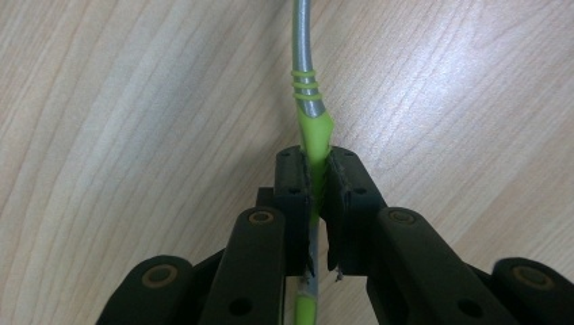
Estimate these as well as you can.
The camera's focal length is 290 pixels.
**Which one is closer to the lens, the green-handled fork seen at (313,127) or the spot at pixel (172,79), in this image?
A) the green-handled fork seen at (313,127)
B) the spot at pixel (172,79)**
A

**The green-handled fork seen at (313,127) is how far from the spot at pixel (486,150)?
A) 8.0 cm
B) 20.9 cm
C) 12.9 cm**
A

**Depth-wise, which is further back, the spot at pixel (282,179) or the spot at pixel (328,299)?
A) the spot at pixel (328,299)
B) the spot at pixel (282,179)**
A

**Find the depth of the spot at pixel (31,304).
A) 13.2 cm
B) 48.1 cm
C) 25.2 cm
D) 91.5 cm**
A

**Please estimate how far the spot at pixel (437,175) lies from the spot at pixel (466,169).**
1.1 cm.

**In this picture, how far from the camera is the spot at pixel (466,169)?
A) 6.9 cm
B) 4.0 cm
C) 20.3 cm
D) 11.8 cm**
D

